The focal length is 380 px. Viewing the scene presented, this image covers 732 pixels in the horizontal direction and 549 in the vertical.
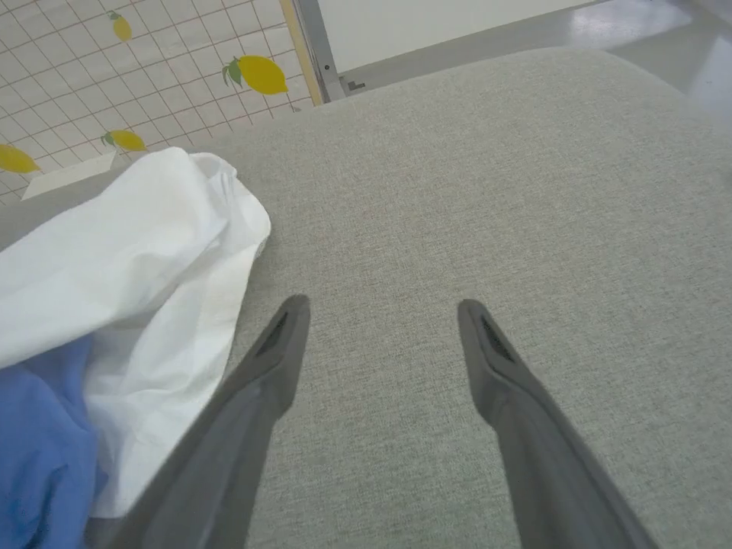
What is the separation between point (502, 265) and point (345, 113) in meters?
0.218

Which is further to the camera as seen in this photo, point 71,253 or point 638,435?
point 71,253

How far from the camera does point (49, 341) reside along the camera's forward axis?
165mm

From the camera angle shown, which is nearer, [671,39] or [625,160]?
[625,160]

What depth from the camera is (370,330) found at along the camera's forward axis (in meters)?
0.206

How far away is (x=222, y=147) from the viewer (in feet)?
1.161

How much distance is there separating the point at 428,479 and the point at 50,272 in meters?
0.213

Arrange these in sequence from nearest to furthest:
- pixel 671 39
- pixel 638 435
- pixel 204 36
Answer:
1. pixel 638 435
2. pixel 204 36
3. pixel 671 39

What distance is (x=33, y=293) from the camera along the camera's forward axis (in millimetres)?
178

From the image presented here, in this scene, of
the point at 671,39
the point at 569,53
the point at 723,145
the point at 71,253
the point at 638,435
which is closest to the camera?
the point at 638,435

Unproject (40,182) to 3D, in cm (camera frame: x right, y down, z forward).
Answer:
(-74.7, -21.1, 84.5)

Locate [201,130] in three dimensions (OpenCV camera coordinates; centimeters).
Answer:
(-37.0, -32.5, 84.8)

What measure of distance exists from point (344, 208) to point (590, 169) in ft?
0.559

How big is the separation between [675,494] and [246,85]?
891 mm

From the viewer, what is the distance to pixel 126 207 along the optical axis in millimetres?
215

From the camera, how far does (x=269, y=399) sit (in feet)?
0.254

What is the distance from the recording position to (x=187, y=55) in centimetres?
72.4

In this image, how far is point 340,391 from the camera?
0.189m

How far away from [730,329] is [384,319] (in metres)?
0.175

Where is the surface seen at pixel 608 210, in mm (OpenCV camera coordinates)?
(151, -40, 232)

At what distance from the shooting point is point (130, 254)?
0.192 metres

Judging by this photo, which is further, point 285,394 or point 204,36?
point 204,36

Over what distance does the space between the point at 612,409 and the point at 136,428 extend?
0.726ft
